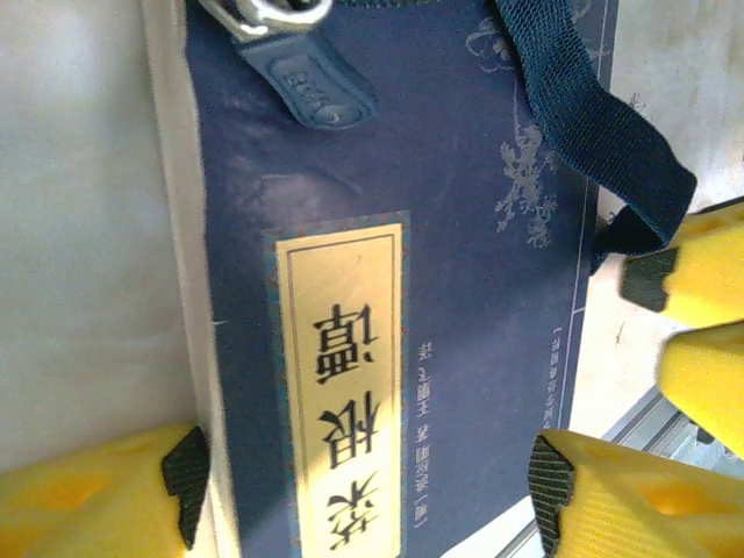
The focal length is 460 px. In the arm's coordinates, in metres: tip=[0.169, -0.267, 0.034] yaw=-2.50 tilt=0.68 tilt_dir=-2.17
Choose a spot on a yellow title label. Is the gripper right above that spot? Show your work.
Yellow title label: at (343, 384)
Where the gripper would land: (332, 421)
Error right in the image ≈ 0.002 m
Error up in the image ≈ 0.008 m
Image right, in the arm's axes = (cos(yaw), sin(yaw)) = (cos(-2.50), sin(-2.50)) = (-0.801, -0.598)
Image up, in the arm's axes = (-sin(yaw), cos(yaw)) = (0.598, -0.801)
Move = error right × image right + error up × image up = 0.002 × (-0.801, -0.598) + 0.008 × (0.598, -0.801) = (0.003, -0.008) m
Target = tip + move = (0.169, -0.267) + (0.003, -0.008) = (0.172, -0.275) m
Distance to move = √(0.003² + (-0.008)²) = 0.009 m
Lined up (within 0.02 m)? 0.009 < 0.02, so yes
